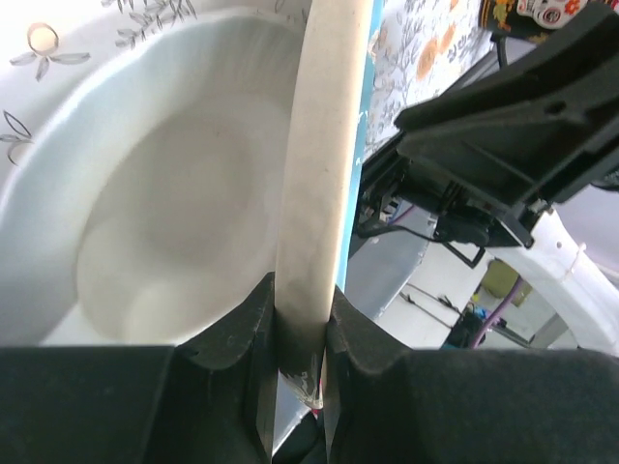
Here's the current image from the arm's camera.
> If I'm looking through this camera, how far away is the point at (203,178)?
195 millimeters
> how much behind the point at (224,209) is the point at (368,180)
169 millimeters
> Which one is more in the foreground, the point at (553,232) or the point at (17,269)?
the point at (17,269)
> Which is further off, the point at (507,224) or the point at (335,210)?
the point at (507,224)
> Estimate the real-world distance between the point at (507,224) and the point at (335,210).
332 millimeters
> How far is the point at (553,232) from the point at (203,178)?
357 millimeters
> Distance between the point at (224,209) and the point at (368,180) please
206 millimeters
